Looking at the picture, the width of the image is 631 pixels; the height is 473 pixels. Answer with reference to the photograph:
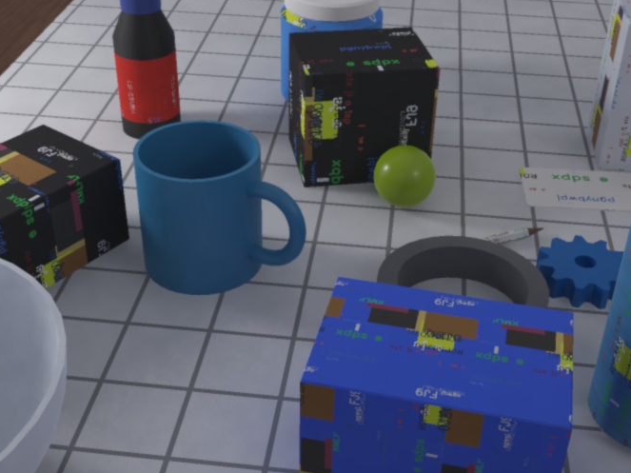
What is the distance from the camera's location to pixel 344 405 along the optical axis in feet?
1.32

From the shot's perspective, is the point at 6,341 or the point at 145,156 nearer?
the point at 6,341

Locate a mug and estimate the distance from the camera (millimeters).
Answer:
(208, 213), 533 millimeters

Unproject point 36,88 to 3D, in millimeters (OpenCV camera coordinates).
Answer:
(-239, -127, 798)

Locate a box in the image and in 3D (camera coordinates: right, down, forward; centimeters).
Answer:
(358, 101), at (2.9, -9.3, 63.7)

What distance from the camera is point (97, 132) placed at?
734mm

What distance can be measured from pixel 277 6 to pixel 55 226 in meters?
0.49

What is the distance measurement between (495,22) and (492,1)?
0.06 metres

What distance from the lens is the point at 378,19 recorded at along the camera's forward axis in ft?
2.42

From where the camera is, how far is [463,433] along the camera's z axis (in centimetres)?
39.6

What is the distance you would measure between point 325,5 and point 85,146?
0.23 metres

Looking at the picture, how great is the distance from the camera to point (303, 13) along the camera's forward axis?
721 millimetres

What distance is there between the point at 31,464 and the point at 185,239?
0.19 m

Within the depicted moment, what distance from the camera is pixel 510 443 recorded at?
0.39m

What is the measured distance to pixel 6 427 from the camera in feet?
1.48

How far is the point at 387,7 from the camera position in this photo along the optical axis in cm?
97.3

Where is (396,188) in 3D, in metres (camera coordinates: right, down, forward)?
(0.055, -0.032, 0.626)

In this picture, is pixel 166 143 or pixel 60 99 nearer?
pixel 166 143

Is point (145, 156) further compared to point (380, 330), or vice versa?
point (145, 156)
